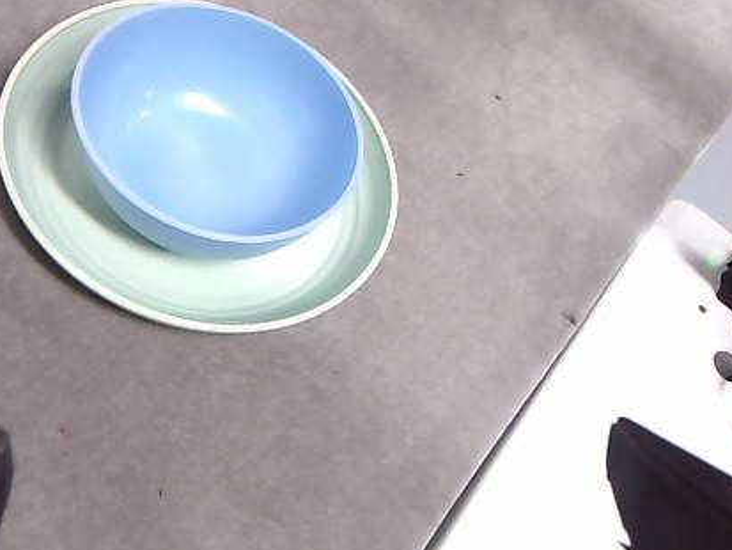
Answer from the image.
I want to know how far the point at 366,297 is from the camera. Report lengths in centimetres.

around 42.3 centimeters

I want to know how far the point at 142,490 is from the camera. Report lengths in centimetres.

around 33.0 centimeters

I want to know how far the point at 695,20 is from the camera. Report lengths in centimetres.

around 68.9 centimeters

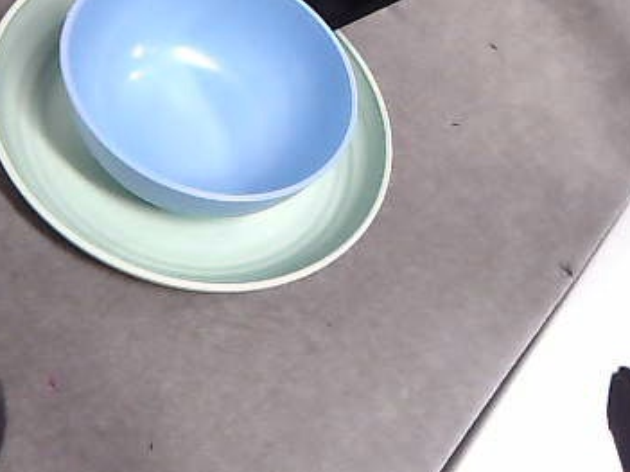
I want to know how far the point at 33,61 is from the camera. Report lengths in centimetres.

around 39.0 centimeters

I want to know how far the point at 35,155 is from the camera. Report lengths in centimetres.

around 36.6 centimeters

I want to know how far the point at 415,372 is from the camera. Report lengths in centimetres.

around 39.7 centimeters

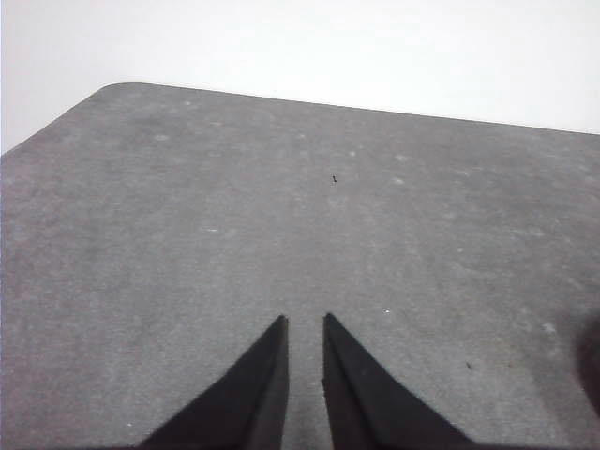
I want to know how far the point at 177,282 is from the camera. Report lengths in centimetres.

around 30.9 centimeters

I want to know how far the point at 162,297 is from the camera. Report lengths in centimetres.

around 29.4 centimeters

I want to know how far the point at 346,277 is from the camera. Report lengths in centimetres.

around 33.6 centimeters

